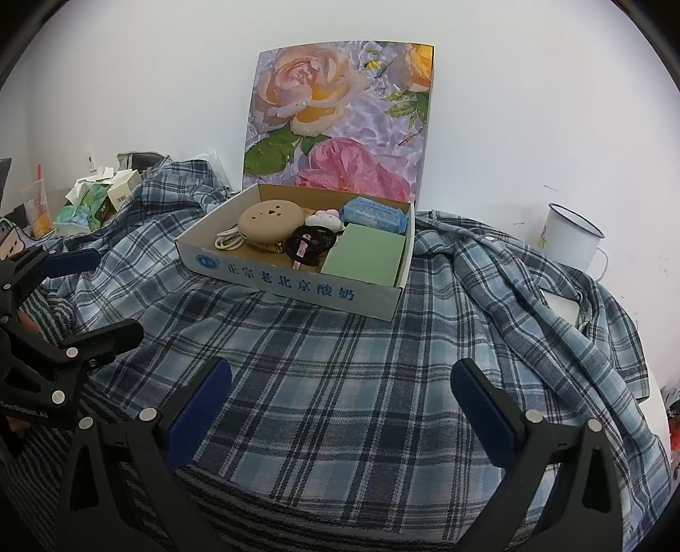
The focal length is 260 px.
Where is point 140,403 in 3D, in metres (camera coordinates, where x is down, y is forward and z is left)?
(0.087, 0.134, 0.146)

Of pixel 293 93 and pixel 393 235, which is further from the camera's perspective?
pixel 293 93

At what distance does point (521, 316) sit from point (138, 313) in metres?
0.364

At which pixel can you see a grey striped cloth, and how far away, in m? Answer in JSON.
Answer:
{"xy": [298, 505], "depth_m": 0.101}

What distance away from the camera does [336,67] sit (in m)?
0.293

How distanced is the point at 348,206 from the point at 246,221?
4.83 inches

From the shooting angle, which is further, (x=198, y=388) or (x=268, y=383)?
(x=268, y=383)

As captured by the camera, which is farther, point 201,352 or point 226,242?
point 226,242

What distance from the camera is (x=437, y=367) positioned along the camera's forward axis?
17.7 centimetres

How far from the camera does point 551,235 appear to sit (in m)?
0.274

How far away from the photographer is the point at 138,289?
8.14 inches

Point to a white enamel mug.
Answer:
[572,238]

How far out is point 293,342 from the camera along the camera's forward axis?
197 millimetres

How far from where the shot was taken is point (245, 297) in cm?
23.2

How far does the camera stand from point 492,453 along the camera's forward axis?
62 mm

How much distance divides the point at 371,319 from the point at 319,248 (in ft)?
0.327

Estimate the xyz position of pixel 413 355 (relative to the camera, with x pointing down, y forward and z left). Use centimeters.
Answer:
(5.5, 19.1, -5.7)

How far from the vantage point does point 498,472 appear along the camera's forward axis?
108mm

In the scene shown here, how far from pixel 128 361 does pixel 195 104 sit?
52.9 cm
